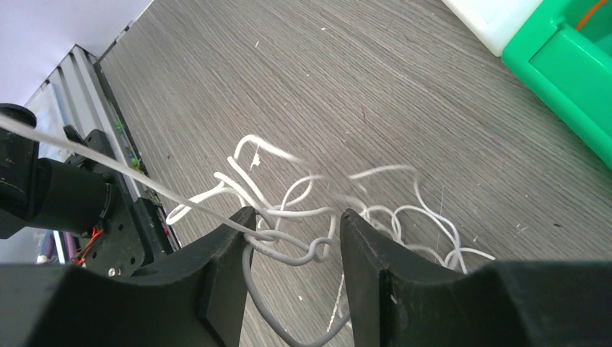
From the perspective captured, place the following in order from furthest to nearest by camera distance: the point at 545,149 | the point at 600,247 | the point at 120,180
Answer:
the point at 120,180, the point at 545,149, the point at 600,247

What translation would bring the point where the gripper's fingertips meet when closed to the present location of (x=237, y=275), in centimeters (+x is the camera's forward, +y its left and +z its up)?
(-4.4, 1.9, -1.5)

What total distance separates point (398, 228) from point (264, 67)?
7.37 inches

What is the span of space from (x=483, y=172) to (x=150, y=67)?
369 millimetres

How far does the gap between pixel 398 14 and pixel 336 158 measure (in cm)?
12.3

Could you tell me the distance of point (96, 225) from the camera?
299mm

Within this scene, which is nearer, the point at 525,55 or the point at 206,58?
the point at 525,55

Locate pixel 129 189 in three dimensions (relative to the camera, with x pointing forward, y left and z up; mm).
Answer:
(316, 176, -13)

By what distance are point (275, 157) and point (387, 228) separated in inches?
4.13

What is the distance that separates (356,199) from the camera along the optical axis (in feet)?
0.692

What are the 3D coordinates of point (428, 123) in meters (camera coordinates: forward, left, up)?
(0.205, -0.083, 0.035)

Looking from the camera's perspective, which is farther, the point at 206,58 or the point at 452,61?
the point at 206,58

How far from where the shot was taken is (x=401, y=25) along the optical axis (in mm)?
236

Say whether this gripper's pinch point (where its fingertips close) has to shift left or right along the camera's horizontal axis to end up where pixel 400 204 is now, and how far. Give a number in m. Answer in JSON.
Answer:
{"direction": "right", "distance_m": 0.065}

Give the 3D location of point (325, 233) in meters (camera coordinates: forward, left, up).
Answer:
(0.214, -0.016, -0.038)

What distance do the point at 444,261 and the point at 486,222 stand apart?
0.032 meters

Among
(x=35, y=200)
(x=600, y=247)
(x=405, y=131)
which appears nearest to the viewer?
(x=600, y=247)

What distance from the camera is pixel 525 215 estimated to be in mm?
167

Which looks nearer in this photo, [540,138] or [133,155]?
[540,138]

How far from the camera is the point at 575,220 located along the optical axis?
157mm

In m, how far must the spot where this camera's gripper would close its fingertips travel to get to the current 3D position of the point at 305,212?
0.073

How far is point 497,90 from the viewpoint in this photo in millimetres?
192

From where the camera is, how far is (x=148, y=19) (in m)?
0.410

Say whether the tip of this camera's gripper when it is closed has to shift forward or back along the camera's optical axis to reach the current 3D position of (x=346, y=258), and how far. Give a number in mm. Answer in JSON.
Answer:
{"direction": "back", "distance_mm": 24}

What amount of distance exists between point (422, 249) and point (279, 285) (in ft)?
0.324

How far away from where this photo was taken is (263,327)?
213 mm

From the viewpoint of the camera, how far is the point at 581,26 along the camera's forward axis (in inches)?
5.91
